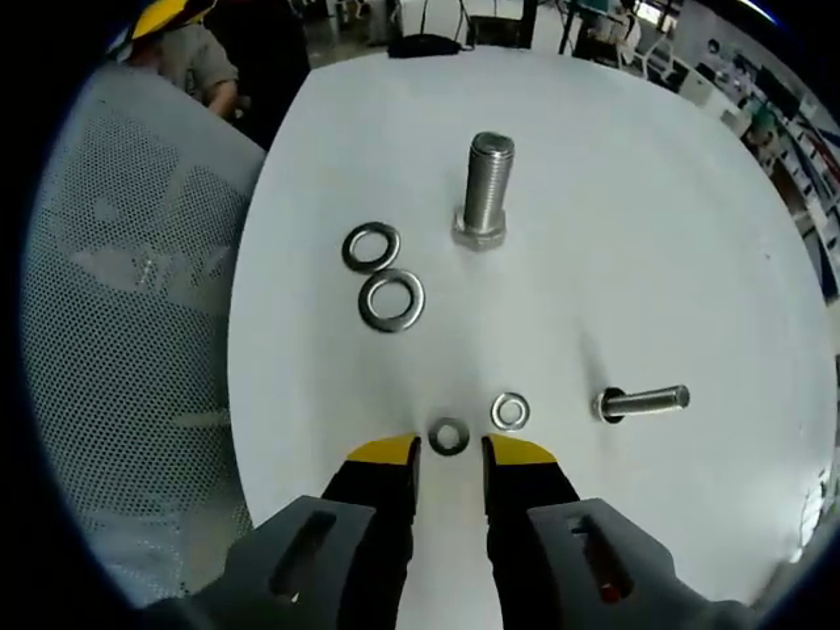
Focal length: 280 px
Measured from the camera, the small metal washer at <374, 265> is 0.153 m away.
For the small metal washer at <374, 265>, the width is 0.036 m.
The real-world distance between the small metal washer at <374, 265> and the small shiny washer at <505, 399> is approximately 0.100 m.
